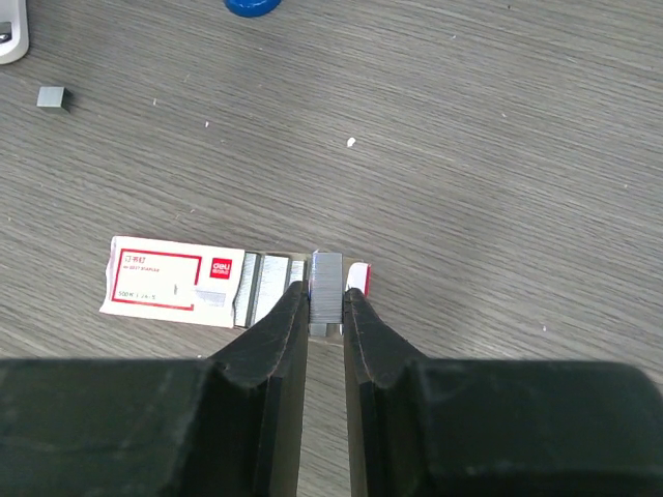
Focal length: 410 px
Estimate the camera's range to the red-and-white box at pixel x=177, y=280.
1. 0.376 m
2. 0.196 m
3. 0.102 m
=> 2
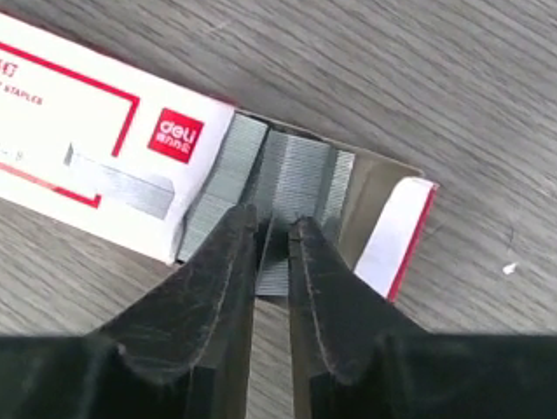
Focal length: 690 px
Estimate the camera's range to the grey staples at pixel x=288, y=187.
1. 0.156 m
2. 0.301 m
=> 1
